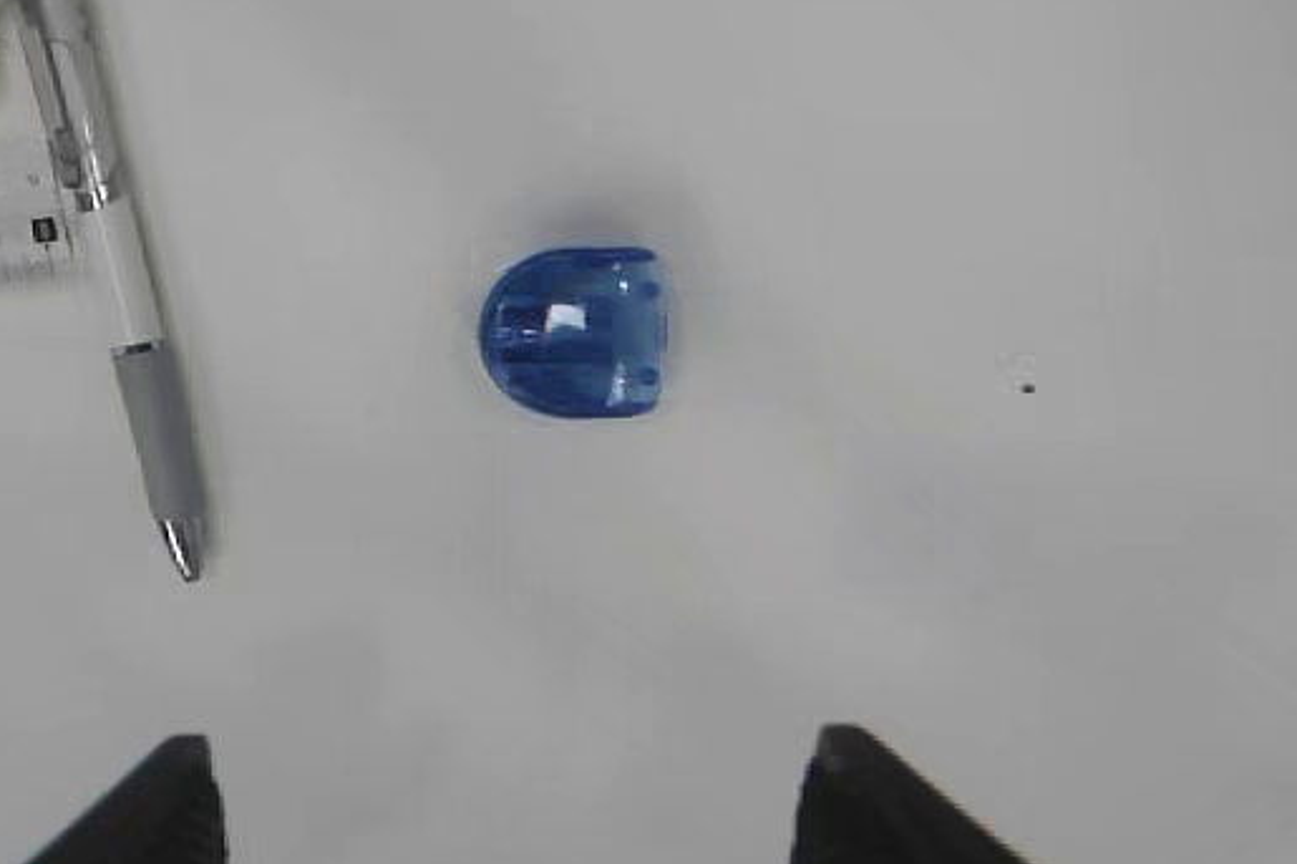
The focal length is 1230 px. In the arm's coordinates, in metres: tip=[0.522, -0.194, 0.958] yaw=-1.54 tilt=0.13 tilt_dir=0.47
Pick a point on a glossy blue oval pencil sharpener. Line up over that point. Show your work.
Glossy blue oval pencil sharpener: at (575, 321)
Spot straight below the gripper: (530, 409)
Error right in the picture ≈ 0.010 m
Error up in the picture ≈ 0.019 m
Picture right, in the arm's axes = (cos(yaw), sin(yaw)) = (cos(-1.54), sin(-1.54)) = (0.031, -1.000)
Picture up, in the arm's axes = (-sin(yaw), cos(yaw)) = (1.000, 0.031)
Move = error right × picture right + error up × picture up = 0.010 × (0.031, -1.000) + 0.019 × (1.000, 0.031) = (0.019, -0.009) m
New position = tip + move = (0.522, -0.194) + (0.019, -0.009) = (0.541, -0.203) m
Length of the move = √(0.019² + (-0.009)²) = 0.021 m
Lined up already (within 0.02 m)? 0.021 ≥ 0.02, so no
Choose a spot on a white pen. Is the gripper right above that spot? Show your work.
White pen: at (54, 31)
Spot straight below the gripper: (530, 409)
Error right in the picture ≈ -0.101 m
Error up in the picture ≈ 0.075 m
Picture right, in the arm's axes = (cos(yaw), sin(yaw)) = (cos(-1.54), sin(-1.54)) = (0.031, -1.000)
Picture up, in the arm's axes = (-sin(yaw), cos(yaw)) = (1.000, 0.031)
Move = error right × picture right + error up × picture up = -0.101 × (0.031, -1.000) + 0.075 × (1.000, 0.031) = (0.072, 0.103) m
New position = tip + move = (0.522, -0.194) + (0.072, 0.103) = (0.594, -0.091) m
Length of the move = √(0.072² + 0.103²) = 0.126 m
Lined up (within 0.02 m)? 0.126 ≥ 0.02, so no
